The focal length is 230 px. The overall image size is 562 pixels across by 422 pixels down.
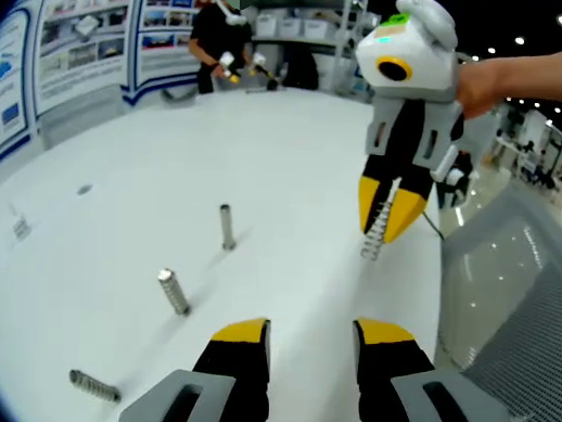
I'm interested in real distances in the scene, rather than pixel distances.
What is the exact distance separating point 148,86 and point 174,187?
2.124 m

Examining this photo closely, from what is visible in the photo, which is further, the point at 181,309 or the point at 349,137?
the point at 349,137

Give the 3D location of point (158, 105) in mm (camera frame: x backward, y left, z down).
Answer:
(-927, 608, -504)

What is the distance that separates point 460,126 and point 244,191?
0.310m

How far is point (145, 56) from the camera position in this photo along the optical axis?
1.519 m

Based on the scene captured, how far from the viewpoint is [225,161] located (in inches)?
17.85

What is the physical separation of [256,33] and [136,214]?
2751mm

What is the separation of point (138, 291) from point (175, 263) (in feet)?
0.184

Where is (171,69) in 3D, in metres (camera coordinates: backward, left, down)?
(-1.851, 1.163, -1.426)

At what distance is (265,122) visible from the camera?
710mm

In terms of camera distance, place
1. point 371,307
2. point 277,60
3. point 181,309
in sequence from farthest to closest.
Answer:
point 277,60 > point 371,307 > point 181,309

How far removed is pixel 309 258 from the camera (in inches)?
10.35

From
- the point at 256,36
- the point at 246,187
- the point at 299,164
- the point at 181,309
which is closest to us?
the point at 181,309

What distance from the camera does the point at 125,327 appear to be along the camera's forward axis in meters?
0.165

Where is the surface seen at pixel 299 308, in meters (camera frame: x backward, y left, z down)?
(-0.209, -0.017, 0.094)

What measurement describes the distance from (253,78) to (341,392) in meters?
1.708

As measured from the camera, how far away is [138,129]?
0.621 meters

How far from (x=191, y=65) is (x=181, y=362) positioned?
268.1 centimetres

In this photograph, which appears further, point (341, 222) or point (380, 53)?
point (341, 222)

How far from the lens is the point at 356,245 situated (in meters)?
0.285

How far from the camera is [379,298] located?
0.219 m

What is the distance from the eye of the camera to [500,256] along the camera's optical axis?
0.615ft
